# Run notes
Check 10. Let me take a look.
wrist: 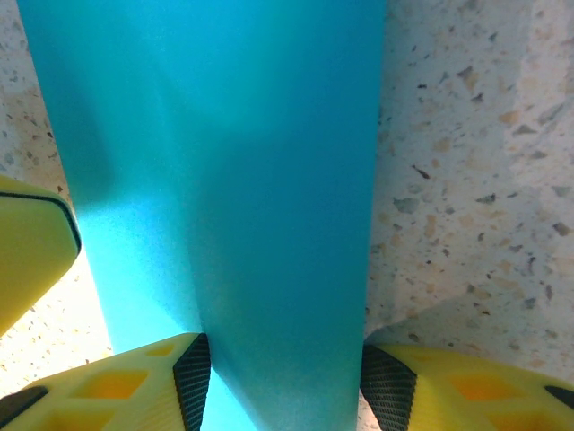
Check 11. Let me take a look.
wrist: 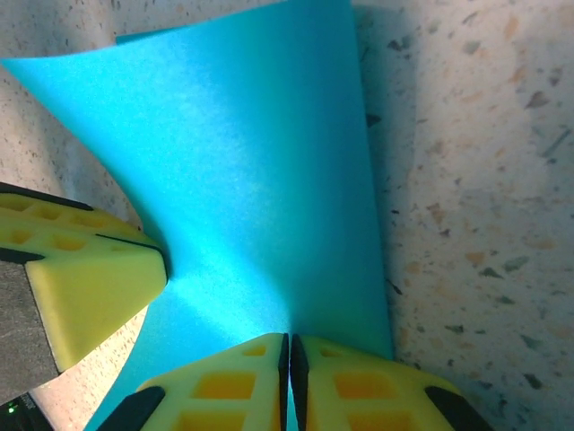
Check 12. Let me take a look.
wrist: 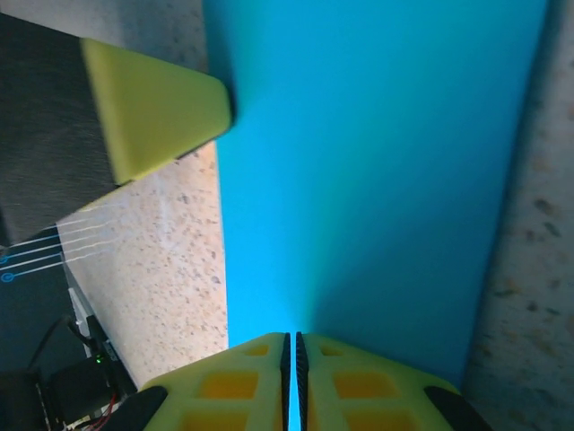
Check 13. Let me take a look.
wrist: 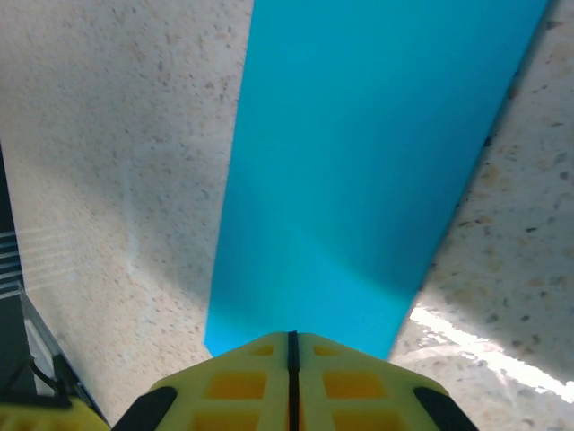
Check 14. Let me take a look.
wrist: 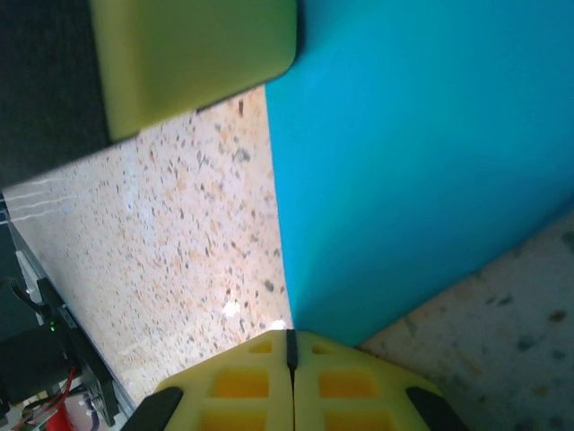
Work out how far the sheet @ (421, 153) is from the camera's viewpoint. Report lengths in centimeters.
6
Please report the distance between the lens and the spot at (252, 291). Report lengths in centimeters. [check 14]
11
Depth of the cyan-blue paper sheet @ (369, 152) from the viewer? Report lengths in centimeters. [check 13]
11
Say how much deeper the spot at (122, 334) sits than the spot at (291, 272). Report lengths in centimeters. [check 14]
15
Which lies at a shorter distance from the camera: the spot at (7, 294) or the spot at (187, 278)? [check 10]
spot at (7, 294)
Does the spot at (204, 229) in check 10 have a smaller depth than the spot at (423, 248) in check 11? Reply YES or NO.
NO.
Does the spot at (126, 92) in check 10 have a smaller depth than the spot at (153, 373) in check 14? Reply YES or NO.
YES.
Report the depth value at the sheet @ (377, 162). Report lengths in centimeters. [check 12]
7
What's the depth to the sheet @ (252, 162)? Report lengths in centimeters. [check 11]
8
